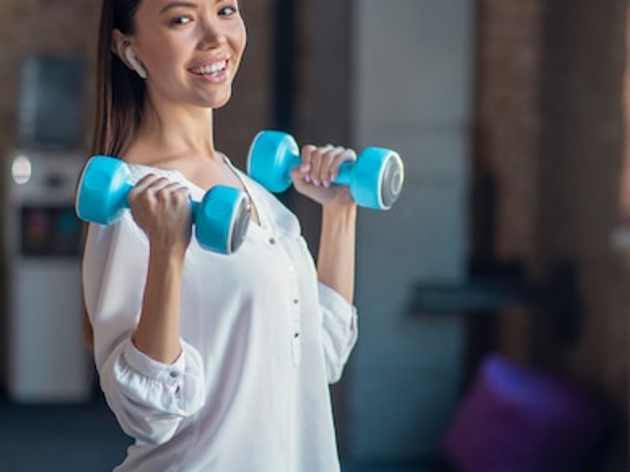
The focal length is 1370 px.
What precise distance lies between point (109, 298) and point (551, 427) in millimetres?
3595

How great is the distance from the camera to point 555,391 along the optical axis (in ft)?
17.2

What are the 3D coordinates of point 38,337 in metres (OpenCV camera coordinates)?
(-1.43, 0.52, 7.04)

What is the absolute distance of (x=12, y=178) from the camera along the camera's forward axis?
688 centimetres

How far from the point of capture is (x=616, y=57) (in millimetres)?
5257

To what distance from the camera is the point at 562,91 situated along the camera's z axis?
575cm

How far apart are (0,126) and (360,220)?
2.84 m

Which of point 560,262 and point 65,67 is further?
point 65,67

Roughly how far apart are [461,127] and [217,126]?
2322 mm

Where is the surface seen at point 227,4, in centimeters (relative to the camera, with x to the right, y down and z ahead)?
(-12, -31, 180)

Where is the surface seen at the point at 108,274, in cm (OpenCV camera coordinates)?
(-25, 5, 168)

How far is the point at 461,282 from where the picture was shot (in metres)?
5.55

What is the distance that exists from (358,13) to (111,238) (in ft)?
12.2

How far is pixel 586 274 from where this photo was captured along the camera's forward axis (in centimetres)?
558

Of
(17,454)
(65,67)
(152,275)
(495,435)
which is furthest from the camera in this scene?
(65,67)

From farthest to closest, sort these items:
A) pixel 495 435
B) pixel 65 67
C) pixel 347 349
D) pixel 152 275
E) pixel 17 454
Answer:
pixel 65 67 > pixel 17 454 > pixel 495 435 > pixel 347 349 > pixel 152 275

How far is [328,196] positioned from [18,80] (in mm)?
5654

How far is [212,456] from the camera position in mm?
1716

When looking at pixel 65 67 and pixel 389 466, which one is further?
pixel 65 67

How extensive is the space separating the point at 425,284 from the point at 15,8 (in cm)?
310

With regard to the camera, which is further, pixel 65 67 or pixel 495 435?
pixel 65 67

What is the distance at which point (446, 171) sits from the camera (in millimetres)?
5424

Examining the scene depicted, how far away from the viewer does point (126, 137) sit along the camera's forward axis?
1823 mm
